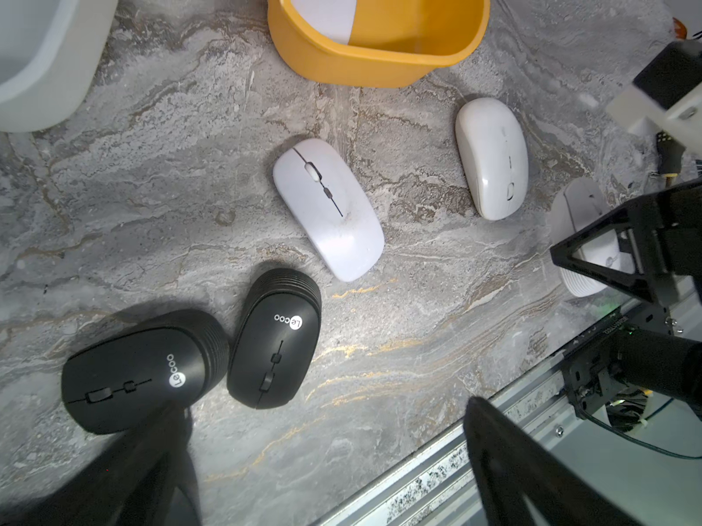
**Question:** Estimate how far from the lens the surface at column 373, row 114 is. No need to be exact. Say it as you would aloud.
**Answer:** Twenty-six centimetres.

**Question:** whats closer to the camera the surface at column 170, row 419 or the surface at column 295, row 340
**Answer:** The surface at column 170, row 419.

**Question:** Compute the depth of the surface at column 287, row 29 in camera coordinates. No need to be exact. Say it as you would aloud.
**Answer:** Eighteen centimetres.

**Question:** What is the distance between the surface at column 170, row 419 and the surface at column 287, row 29, measured point to point? No need to be exact. Say it as you would aloud.
**Answer:** Twenty-one centimetres.

**Question:** How far away does the surface at column 83, row 472 sit from the point where this was shot? No need to be exact. Say it as you would aloud.
**Answer:** Six centimetres.

**Question:** What distance separates the surface at column 246, row 57 from the camera? No need to be exact. Say it as you would aloud.
**Answer:** Twenty-one centimetres.

**Question:** Can you tell how far the surface at column 653, row 403 is from the camera? No need to be exact. Say it as you would aloud.
**Answer:** Thirty-eight centimetres.

